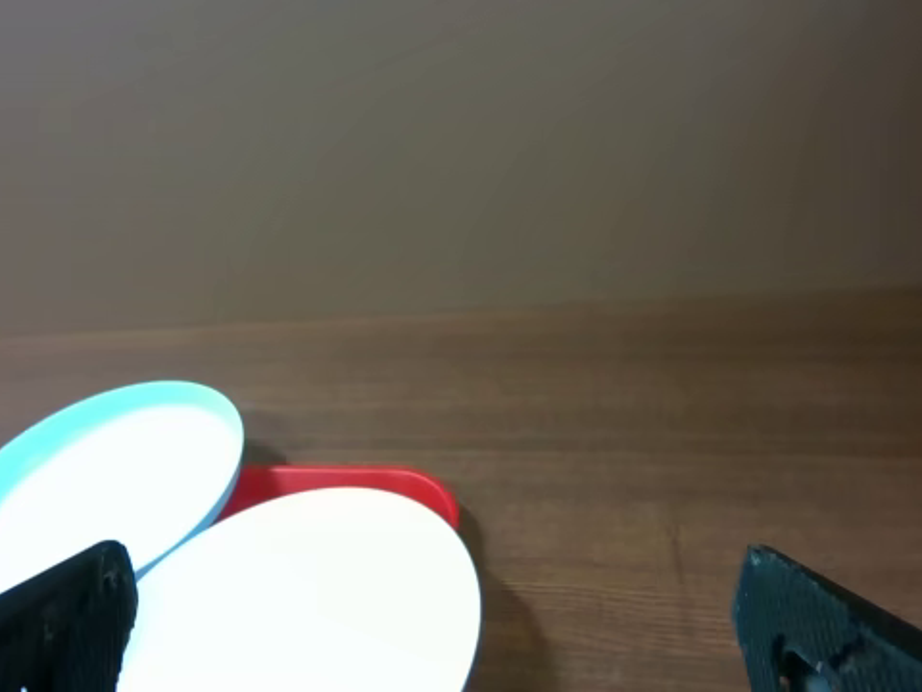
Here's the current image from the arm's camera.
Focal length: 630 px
To point the jaws dead-on at the white plate at (306,589), how much should they move horizontally and vertically in the gripper's frame?
a. 65 mm right / 170 mm down
b. 65 mm right / 170 mm up
c. 65 mm left / 170 mm up
d. 65 mm left / 170 mm down
=> d
which way to nudge the arm for the back cyan plate at (95,479), left or right
a. left
b. right
=> a
Along the approach axis, how far is the white plate at (306,589) ahead of the jaws?
a. 160 mm
b. 75 mm
=> a
Along the viewing direction, how far away is the back cyan plate at (95,479)?
a. 849 mm
b. 417 mm
=> b
